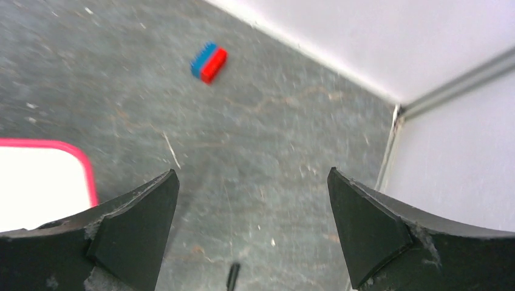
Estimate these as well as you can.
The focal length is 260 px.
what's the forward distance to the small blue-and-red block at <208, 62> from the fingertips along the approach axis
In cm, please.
33.5 cm
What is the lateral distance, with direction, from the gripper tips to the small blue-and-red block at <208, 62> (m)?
0.084 m to the left
